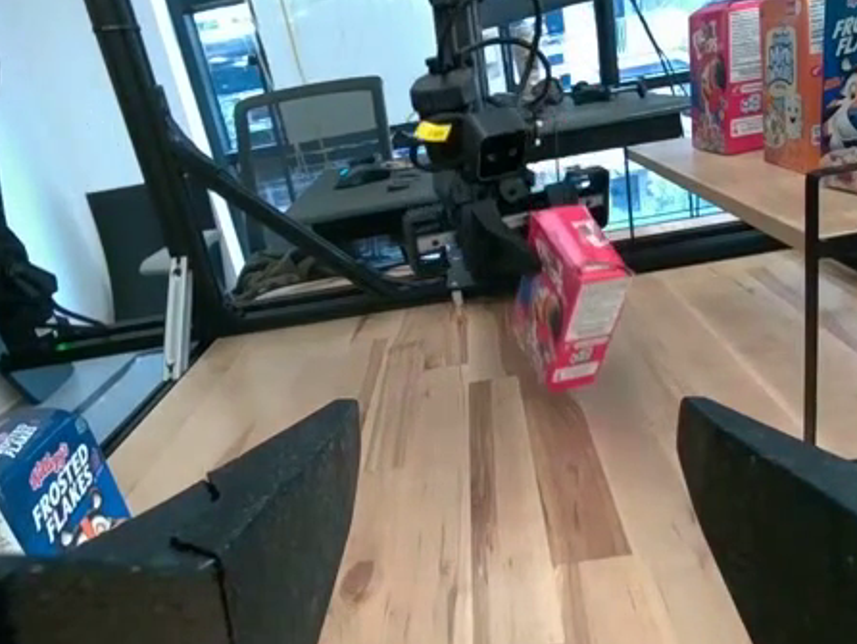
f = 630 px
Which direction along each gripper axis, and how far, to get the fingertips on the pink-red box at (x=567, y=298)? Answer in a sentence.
It's 5.6 cm right, 8.1 cm down and 30.1 cm forward.
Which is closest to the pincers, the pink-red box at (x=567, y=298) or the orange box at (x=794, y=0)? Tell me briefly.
The pink-red box.
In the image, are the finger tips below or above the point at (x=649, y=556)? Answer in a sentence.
The finger tips appear above the point at (x=649, y=556) in the image.
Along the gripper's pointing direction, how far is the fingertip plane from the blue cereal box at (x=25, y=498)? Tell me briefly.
Approx. 14.3 cm.
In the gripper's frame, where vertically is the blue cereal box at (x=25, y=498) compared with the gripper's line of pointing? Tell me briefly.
12.5 cm down in the tool frame.
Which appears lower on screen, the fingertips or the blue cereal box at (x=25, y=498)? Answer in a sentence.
The blue cereal box at (x=25, y=498) is lower in the image.
